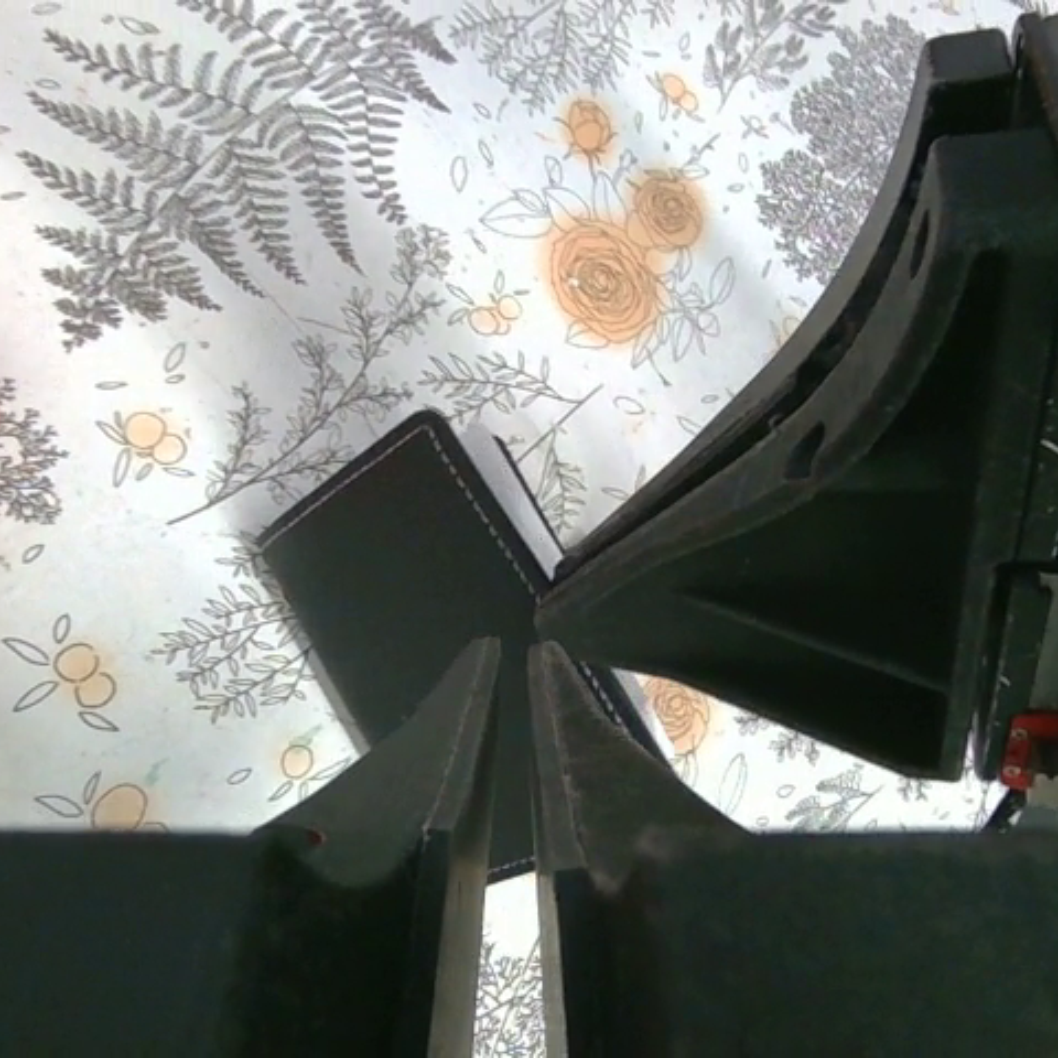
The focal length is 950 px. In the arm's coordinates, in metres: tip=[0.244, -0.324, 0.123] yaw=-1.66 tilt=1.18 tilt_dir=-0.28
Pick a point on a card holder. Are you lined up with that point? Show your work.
Card holder: at (404, 567)
Going straight down, the gripper lands at: (339, 711)
Gap right in the picture ≈ 0.001 m
Gap up in the picture ≈ 0.029 m
Picture right, in the arm's axes = (cos(yaw), sin(yaw)) = (cos(-1.66), sin(-1.66)) = (-0.089, -0.996)
Picture up, in the arm's axes = (-sin(yaw), cos(yaw)) = (0.996, -0.089)
Move = gap right · picture right + gap up · picture up = 0.001 · (-0.089, -0.996) + 0.029 · (0.996, -0.089) = (0.029, -0.004) m
Target = tip + move = (0.244, -0.324) + (0.029, -0.004) = (0.273, -0.328) m
Length of the move = √(0.029² + (-0.004)²) = 0.029 m
Lined up (within 0.02 m)? 0.029 ≥ 0.02, so no
